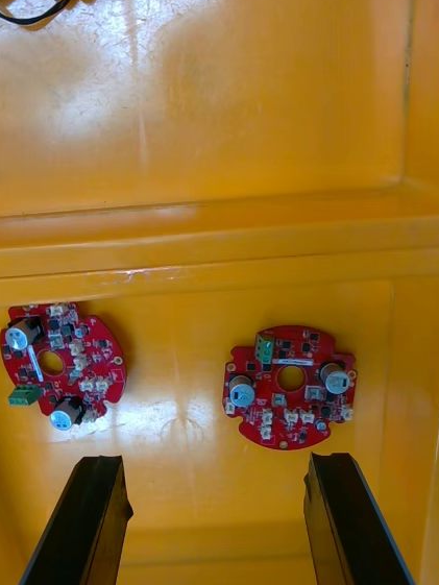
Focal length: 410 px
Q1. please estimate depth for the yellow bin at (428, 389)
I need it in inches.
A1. 9.3 inches

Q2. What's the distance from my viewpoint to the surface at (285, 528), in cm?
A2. 34.7 centimeters

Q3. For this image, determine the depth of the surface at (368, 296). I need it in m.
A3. 0.271 meters

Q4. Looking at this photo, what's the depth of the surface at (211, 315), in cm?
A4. 27.6 centimeters

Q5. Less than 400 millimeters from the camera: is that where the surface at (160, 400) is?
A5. Yes

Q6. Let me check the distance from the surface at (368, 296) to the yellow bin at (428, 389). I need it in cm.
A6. 6.7 centimeters

